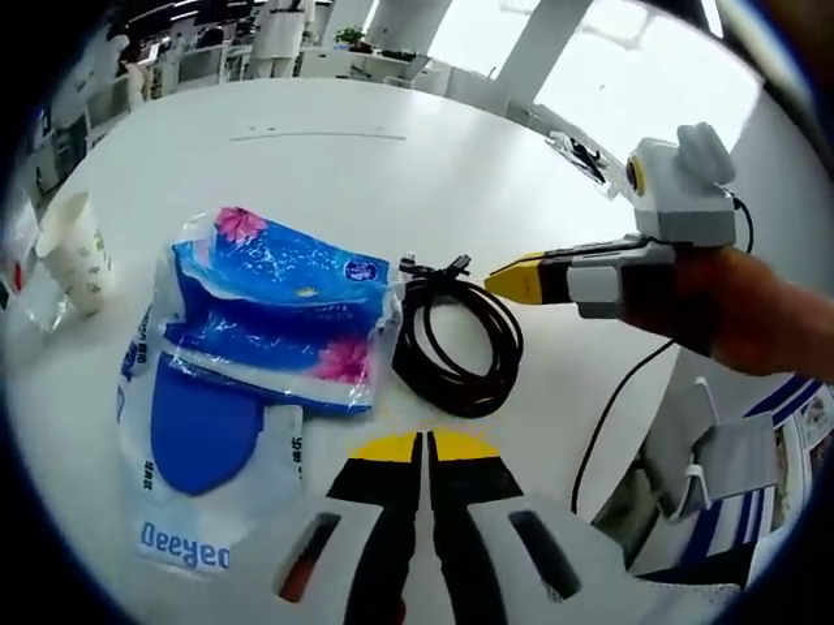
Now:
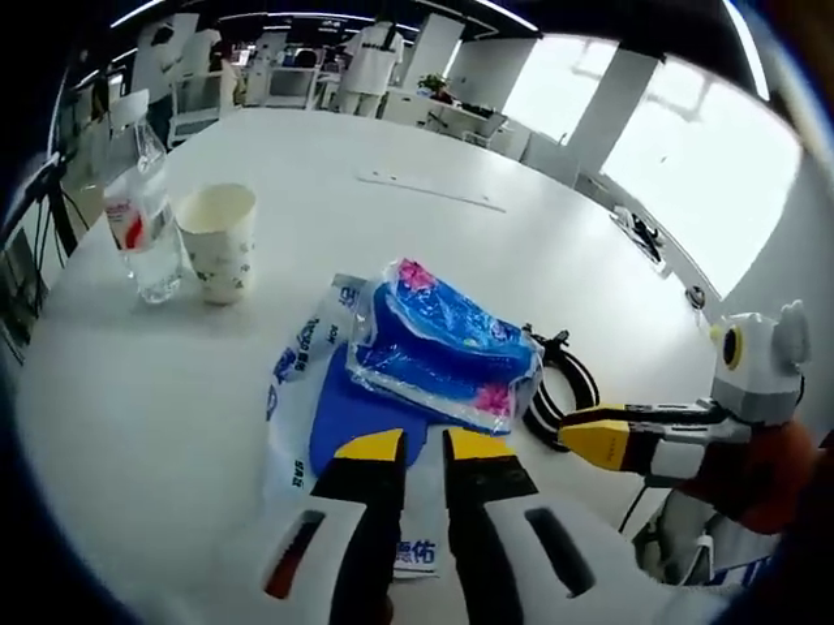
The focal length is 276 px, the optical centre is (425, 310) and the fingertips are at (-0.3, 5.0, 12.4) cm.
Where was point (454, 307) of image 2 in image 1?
[288, 251]
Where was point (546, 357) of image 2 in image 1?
[439, 293]
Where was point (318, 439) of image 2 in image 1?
[158, 436]
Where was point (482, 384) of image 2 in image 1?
[326, 344]
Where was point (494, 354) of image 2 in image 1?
[324, 303]
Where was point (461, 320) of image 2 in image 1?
[299, 266]
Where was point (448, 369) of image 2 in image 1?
[277, 331]
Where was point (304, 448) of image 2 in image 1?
[149, 447]
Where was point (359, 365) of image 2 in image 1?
[175, 346]
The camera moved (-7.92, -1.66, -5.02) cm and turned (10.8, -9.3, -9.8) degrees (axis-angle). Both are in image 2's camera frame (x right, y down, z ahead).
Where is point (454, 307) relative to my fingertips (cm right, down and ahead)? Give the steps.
Match in image 1: (288, 251)
Lens distortion: too large to triangulate
Estimated depth ≈ 22.5 cm
Right of the camera = (x − centre x) × depth ÷ focal length = (454 − 425) × 22.5 ÷ 276 = 2.4 cm
Down from the camera = (y − centre y) × depth ÷ focal length = (307 − 310) × 22.5 ÷ 276 = -0.2 cm
Offset = (right, down, depth) − fingertips = (2.4, -0.2, 22.5) − (-0.3, 5.0, 12.4) = (2.7, -5.2, 10.1) cm
Would closing now pinch that exact spot? no
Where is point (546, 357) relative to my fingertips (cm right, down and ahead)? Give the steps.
Match in image 1: (439, 293)
Lens distortion: too large to triangulate
Estimated depth ≈ 26.0 cm
Right of the camera ≈ 12.4 cm
Down from the camera ≈ 4.8 cm
Offset = (right, down, depth) − fingertips = (12.4, 4.8, 26.0) − (-0.3, 5.0, 12.4) = (12.7, -0.2, 13.6) cm
Would closing now pinch that exact spot? no
